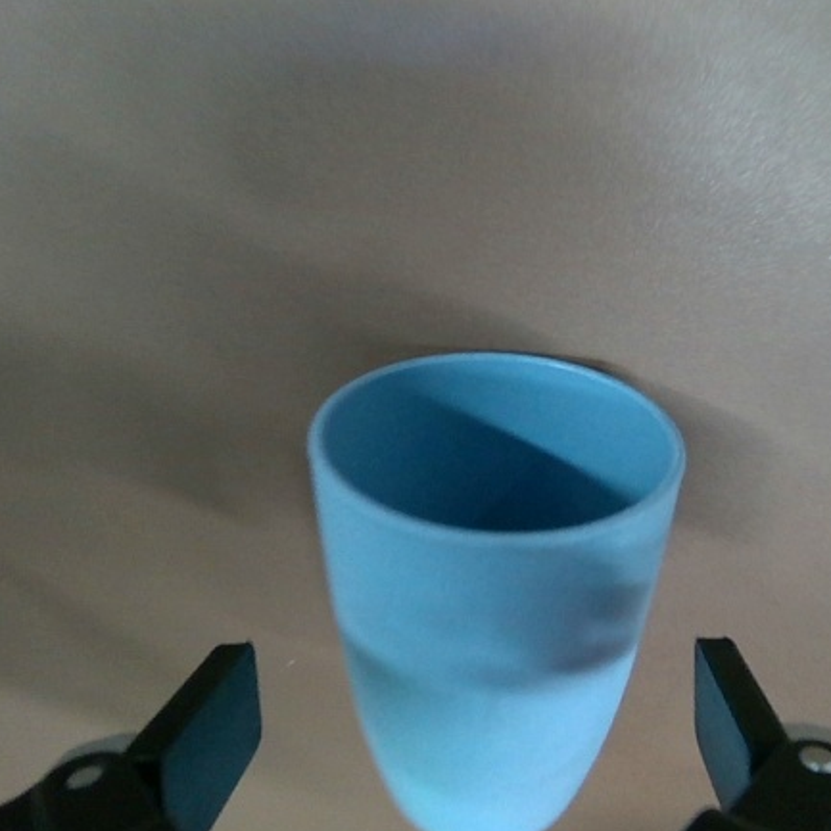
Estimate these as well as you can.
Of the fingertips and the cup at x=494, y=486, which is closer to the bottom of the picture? the fingertips
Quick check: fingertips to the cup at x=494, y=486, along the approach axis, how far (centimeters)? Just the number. 4
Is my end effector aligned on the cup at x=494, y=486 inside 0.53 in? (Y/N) N
